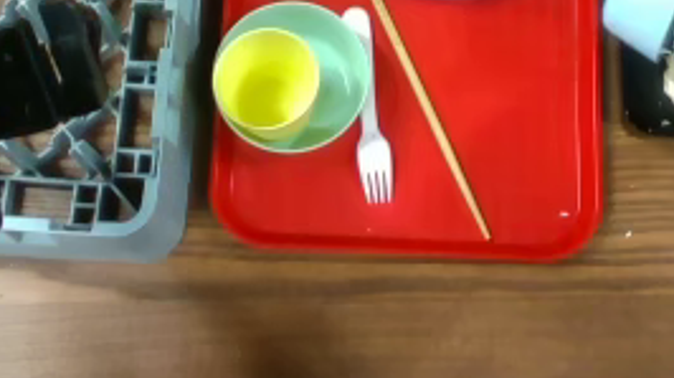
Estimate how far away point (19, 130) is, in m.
0.654
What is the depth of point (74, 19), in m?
0.657
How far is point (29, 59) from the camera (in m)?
0.639
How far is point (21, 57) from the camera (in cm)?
63.9
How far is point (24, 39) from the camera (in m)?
0.635
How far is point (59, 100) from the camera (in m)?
0.655
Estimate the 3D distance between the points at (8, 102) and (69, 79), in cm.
3.6
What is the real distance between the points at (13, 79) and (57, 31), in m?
0.037
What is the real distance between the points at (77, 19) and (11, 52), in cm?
4.1
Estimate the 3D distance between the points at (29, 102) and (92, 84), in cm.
3.7
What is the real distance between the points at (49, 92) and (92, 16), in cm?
8.6
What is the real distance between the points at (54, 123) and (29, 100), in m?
0.019
